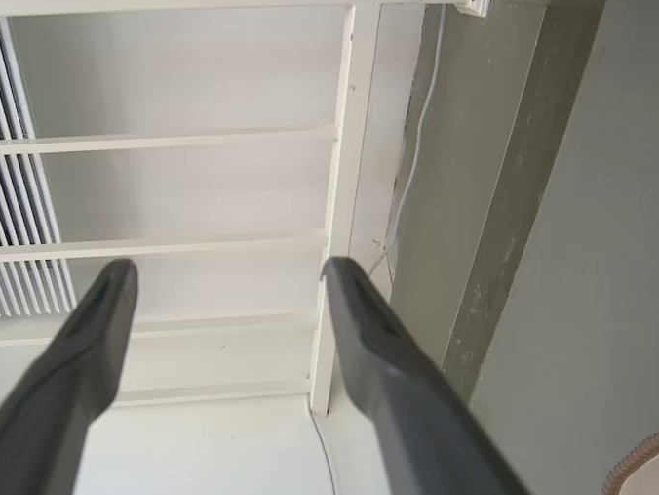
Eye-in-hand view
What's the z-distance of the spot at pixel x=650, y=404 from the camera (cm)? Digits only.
59.3
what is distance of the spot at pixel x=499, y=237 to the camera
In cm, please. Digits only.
75.3
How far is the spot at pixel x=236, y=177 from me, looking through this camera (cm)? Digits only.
100.7
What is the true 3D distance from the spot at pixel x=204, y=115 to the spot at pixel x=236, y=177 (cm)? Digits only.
15.0
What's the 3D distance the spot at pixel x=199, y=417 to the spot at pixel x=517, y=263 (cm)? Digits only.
69.2
